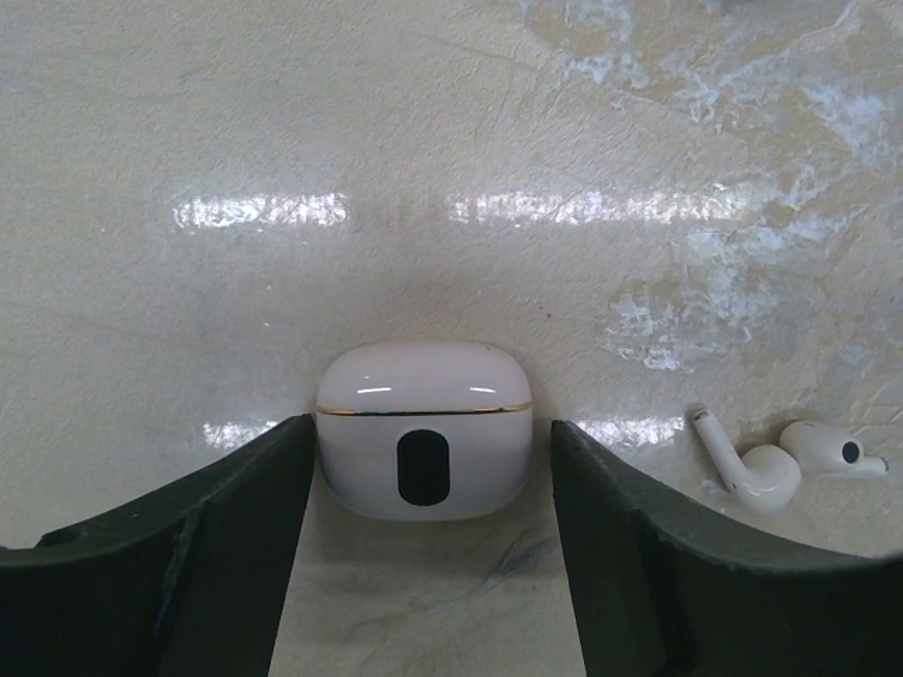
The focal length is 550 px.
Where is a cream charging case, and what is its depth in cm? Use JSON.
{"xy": [425, 423], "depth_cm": 12.7}
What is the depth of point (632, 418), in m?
0.152
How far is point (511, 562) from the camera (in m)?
0.157
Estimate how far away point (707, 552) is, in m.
0.066
